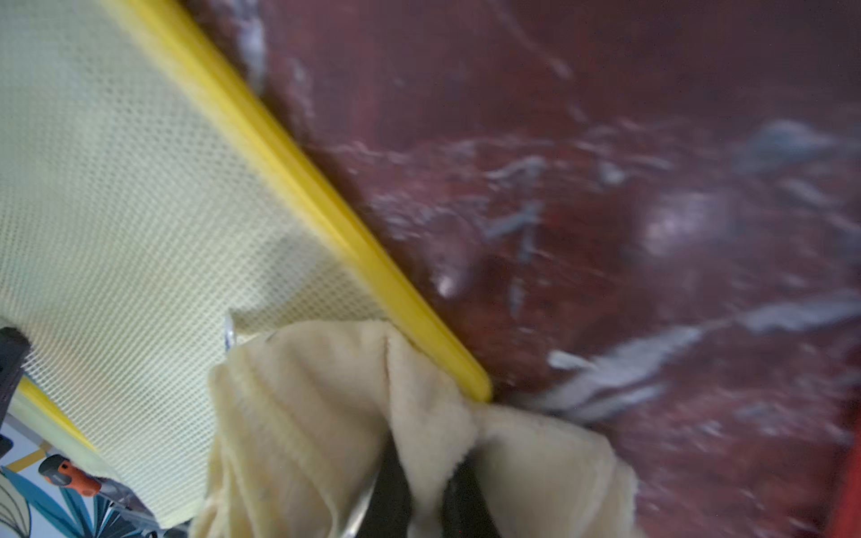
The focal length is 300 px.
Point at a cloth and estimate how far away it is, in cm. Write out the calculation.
Pixel: (312, 391)
Opposite edges: (216, 429), (584, 429)
Apparent size = 584 − 216 = 368 px
True size ≈ 9.8 cm
Distance = focal length × true size / apparent size = 300 × 9.8 / 368 = 8.0 cm
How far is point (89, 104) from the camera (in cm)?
7.3
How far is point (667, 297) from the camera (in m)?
0.062
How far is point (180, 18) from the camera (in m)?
0.061
